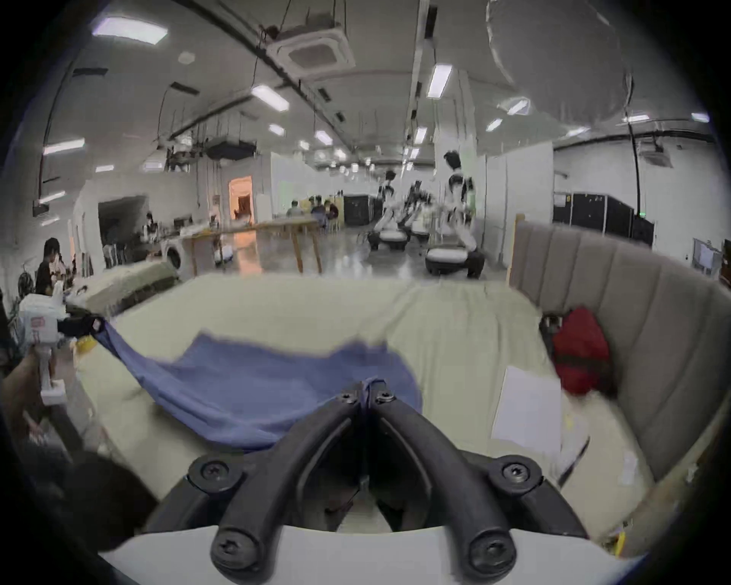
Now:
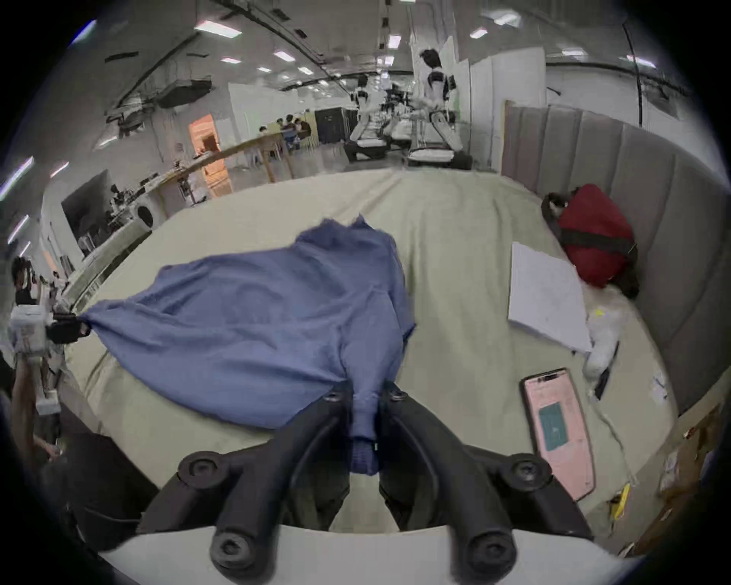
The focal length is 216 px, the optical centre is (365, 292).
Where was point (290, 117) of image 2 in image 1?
[321, 198]
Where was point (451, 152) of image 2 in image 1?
[466, 252]
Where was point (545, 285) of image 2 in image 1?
[528, 403]
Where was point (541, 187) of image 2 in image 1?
[542, 300]
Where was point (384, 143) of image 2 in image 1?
[404, 237]
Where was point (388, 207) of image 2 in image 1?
[407, 326]
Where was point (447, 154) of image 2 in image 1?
[461, 254]
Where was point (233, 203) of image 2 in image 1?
[266, 285]
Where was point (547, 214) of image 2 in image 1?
[544, 331]
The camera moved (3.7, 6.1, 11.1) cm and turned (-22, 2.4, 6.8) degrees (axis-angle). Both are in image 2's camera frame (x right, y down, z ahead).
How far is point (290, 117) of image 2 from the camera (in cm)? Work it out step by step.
Match in image 1: (321, 198)
Lens distortion: too large to triangulate
Depth ≈ 467.6 cm
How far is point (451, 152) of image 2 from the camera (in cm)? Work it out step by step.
Match in image 1: (466, 252)
Lens distortion: too large to triangulate
Depth ≈ 185.7 cm
